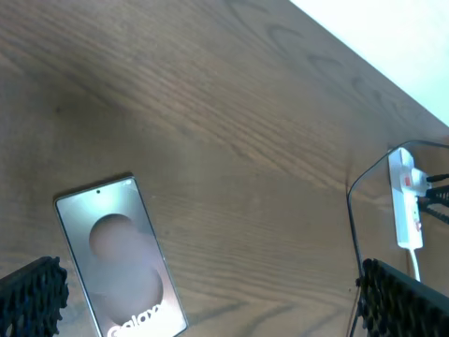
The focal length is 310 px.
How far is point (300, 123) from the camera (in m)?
0.50
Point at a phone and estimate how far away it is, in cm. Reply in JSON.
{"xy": [135, 304], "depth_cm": 28.1}
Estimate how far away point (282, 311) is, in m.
0.39
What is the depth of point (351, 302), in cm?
46.9
